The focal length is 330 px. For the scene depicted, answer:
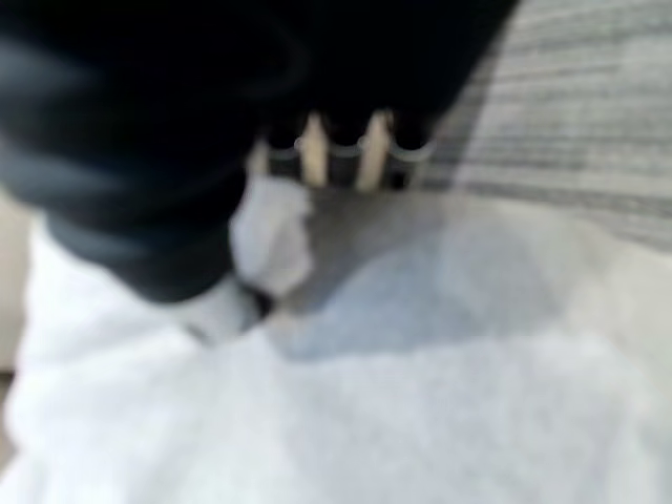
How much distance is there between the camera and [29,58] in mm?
55

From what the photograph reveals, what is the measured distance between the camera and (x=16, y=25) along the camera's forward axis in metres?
0.054

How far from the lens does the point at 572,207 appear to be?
0.901 ft

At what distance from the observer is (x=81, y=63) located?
2.23 inches

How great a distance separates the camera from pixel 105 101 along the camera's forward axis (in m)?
0.062

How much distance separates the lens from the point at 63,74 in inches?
2.24

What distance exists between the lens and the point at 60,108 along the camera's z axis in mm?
67
